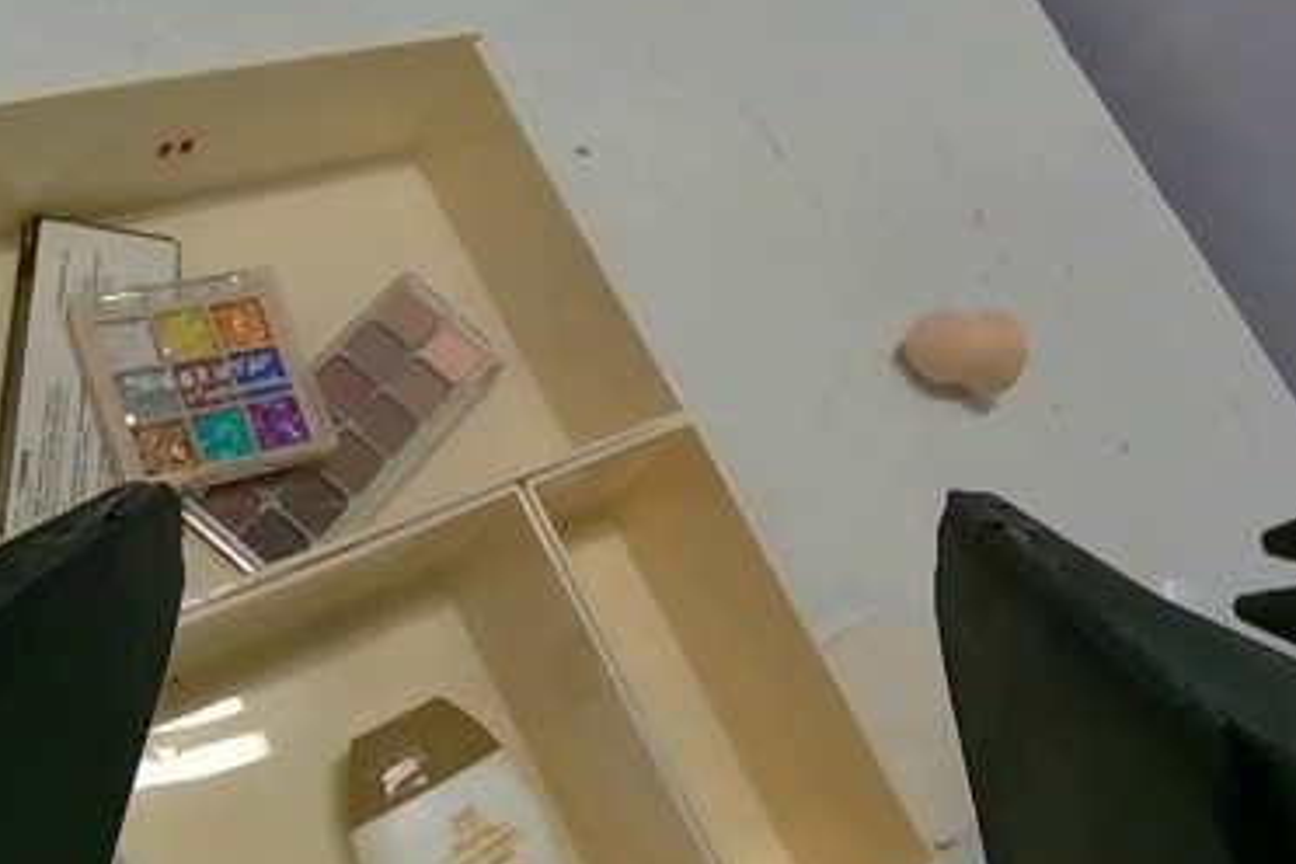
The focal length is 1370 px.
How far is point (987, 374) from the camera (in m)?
0.62
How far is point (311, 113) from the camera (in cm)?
49.3
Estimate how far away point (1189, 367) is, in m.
0.74
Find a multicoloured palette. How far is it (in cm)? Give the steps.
Position in the image: (196, 381)
Edges: (98, 409), (296, 352)
Size in the image = √((296 − 98)² + (409 − 352)²) = 206 px
Real size ≈ 6.8 cm
Distance = focal length × real size ÷ size in the image = 1370 × 6.8 ÷ 206 = 45.2 cm
